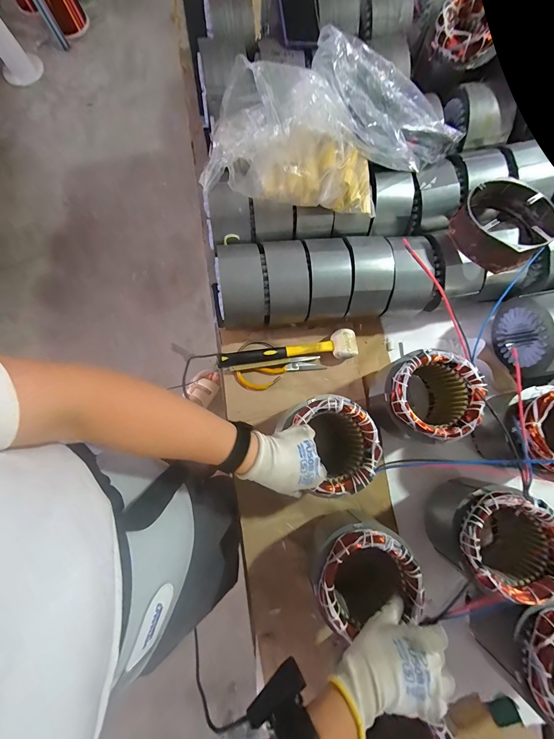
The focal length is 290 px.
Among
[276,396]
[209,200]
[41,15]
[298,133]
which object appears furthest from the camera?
[41,15]

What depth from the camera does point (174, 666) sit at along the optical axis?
1.075 metres

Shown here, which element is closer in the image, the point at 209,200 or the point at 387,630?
the point at 387,630

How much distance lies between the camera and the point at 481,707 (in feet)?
1.578

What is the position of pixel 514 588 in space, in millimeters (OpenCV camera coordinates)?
(327, 302, 407)

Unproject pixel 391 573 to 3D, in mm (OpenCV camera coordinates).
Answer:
(190, 338, 489)

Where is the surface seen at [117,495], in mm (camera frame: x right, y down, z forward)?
(-171, 135, 317)

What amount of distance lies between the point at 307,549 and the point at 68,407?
46.9 centimetres

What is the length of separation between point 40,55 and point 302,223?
7.913 feet

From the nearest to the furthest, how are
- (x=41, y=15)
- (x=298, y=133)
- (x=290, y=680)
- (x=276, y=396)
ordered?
(x=290, y=680), (x=298, y=133), (x=276, y=396), (x=41, y=15)

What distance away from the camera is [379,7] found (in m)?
0.627

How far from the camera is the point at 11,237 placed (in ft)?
5.114

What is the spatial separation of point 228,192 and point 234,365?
1.022ft

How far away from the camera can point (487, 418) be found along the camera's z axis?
0.550 meters

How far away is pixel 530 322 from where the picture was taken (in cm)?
53.9

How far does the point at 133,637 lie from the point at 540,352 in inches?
28.06

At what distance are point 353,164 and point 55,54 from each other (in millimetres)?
2419

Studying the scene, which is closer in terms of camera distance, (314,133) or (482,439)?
(314,133)

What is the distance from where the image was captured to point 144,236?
5.568 ft

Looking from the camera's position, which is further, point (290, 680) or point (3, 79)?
point (3, 79)

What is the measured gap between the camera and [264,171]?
0.457 meters

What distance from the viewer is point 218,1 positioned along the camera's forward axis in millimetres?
618

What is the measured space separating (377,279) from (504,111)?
0.451m
